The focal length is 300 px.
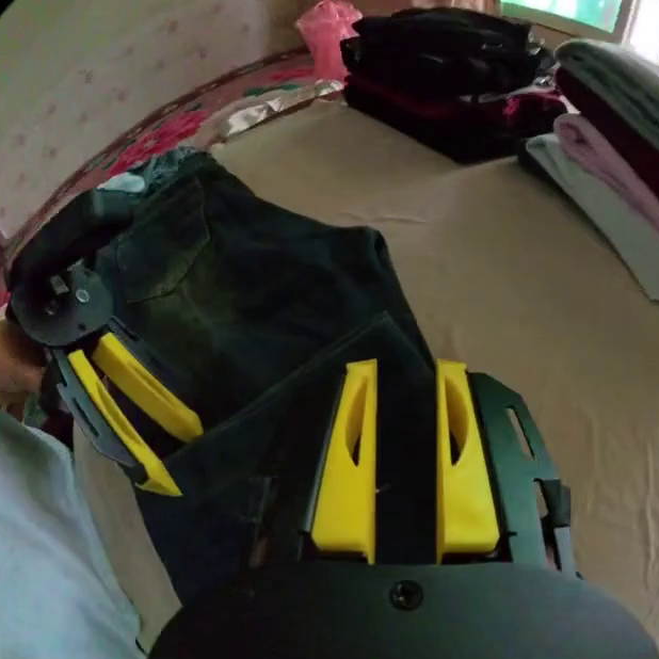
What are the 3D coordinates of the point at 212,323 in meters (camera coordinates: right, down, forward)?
(-0.136, -0.009, 0.341)

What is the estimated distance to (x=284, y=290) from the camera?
331 millimetres

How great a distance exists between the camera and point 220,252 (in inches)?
15.16

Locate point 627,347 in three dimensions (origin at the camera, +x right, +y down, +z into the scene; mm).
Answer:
(330, 8, 222)

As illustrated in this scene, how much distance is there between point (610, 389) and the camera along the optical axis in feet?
0.683

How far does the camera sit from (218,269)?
0.375 metres

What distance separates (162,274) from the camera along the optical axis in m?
0.402

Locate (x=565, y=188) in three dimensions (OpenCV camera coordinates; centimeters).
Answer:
(33.2, -22.8, 32.6)

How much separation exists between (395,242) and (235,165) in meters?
0.415

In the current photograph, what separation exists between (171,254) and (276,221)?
16.7 centimetres

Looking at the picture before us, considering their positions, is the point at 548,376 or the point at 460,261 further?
the point at 460,261

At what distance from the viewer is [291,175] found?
1.632ft

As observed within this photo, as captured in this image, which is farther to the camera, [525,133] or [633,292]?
[525,133]

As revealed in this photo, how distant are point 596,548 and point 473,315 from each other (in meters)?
0.270

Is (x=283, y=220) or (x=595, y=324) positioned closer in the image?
(x=595, y=324)

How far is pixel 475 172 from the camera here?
412 mm

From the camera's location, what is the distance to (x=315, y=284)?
0.322 metres

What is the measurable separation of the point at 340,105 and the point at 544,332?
2.312 ft

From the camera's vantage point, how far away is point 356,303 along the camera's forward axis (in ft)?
0.987

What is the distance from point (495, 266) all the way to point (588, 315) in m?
0.127

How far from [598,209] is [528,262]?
0.160 metres
